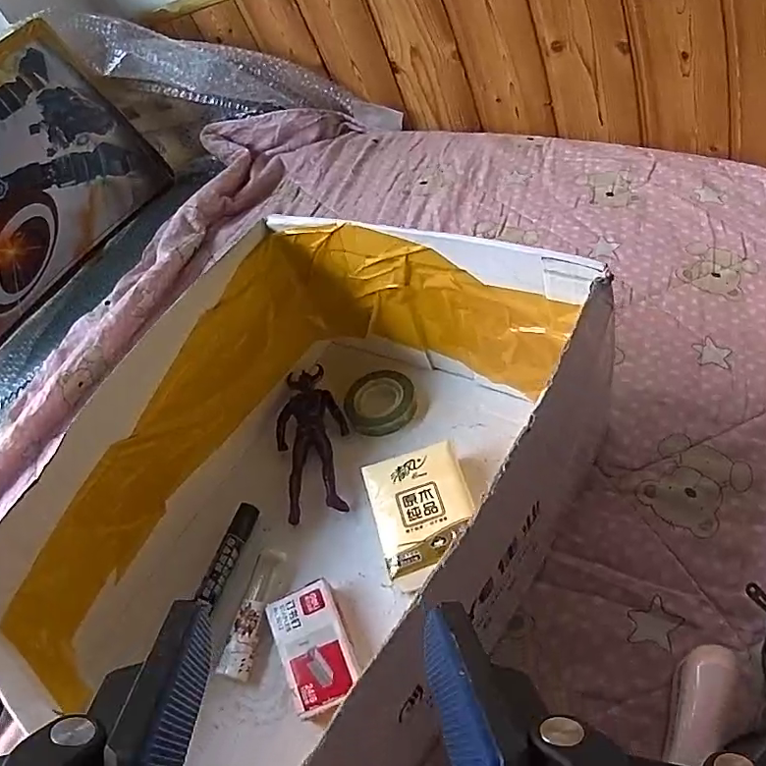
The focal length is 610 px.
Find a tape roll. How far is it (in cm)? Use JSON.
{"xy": [387, 401], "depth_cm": 39.3}
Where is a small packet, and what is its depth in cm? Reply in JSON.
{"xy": [254, 617], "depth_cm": 33.4}
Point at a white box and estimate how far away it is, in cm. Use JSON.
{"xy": [522, 541], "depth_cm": 24.0}
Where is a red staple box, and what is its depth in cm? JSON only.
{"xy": [313, 651], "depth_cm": 30.1}
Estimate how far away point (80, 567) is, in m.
0.348
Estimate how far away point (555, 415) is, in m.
0.220
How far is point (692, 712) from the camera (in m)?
0.195
